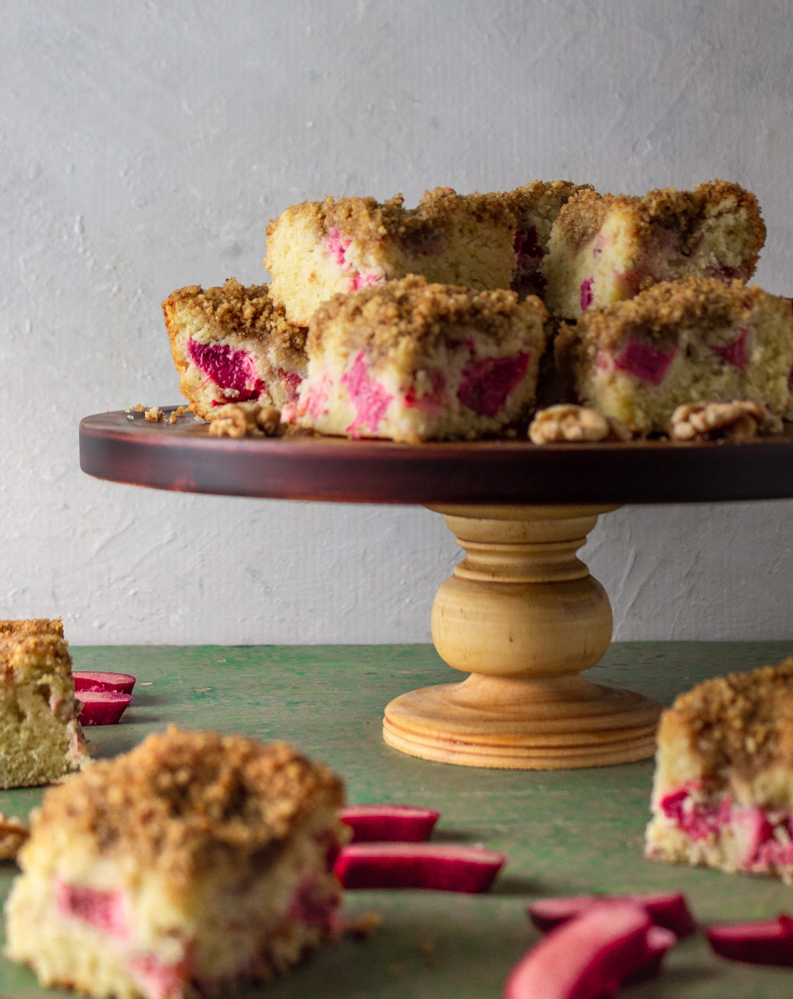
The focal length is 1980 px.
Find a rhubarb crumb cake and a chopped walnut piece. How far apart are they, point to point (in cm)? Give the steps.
Rhubarb crumb cake: at (419, 363), depth ~ 60.3 cm
Chopped walnut piece: at (722, 421), depth ~ 59.3 cm
Gap across the image ~ 9.2 cm
Depth gap = 60.3 - 59.3 = 1.0 cm
Distance = sqrt(gap across the image**2 + depth gap**2) = sqrt(9.2**2 + 1.0**2) = 9.3 cm
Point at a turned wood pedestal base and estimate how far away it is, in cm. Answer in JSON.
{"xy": [522, 651], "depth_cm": 68.4}
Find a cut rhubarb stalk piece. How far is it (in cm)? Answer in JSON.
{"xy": [417, 867], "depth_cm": 57.1}
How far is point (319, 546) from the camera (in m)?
0.929
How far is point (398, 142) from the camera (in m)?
0.898
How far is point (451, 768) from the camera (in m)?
0.678
